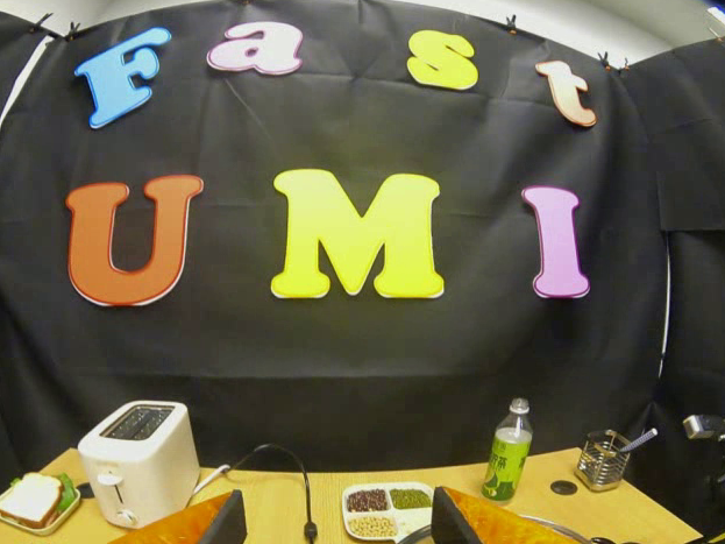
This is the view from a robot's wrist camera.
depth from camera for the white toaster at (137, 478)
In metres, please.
0.322 metres
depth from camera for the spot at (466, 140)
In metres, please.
0.741 metres
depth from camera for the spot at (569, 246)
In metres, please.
0.716 metres
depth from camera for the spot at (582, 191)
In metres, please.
0.731 metres
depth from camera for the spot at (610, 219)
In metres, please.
0.736 metres
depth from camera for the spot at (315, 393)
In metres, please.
0.658 metres
